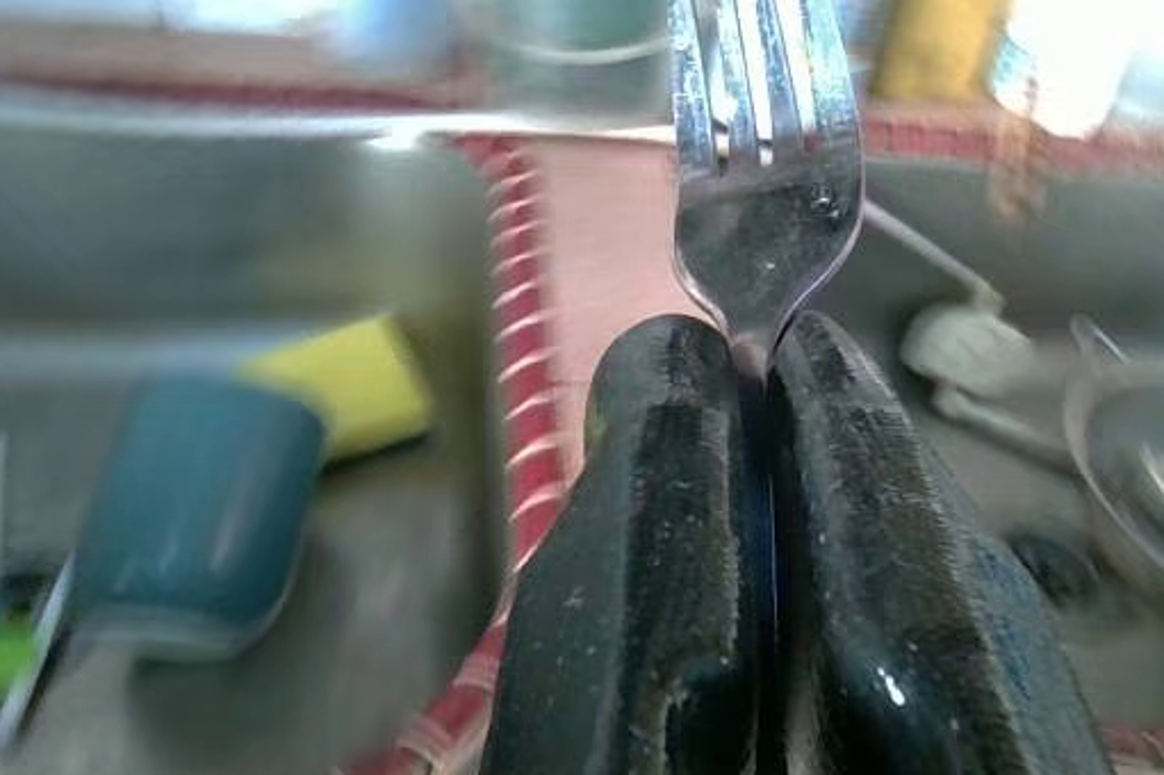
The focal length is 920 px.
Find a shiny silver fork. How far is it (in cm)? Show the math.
Position in the image: (768, 213)
Edge pixels: (675, 121), (857, 115)
Apparent size = √((857 - 675)² + (121 - 115)²) = 182 px
Actual size ≈ 2.4 cm
Depth = focal length · actual size / apparent size = 920 · 2.4 / 182 = 12.1 cm
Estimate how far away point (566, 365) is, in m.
0.310
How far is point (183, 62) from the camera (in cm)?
44.3
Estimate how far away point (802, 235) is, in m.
0.110
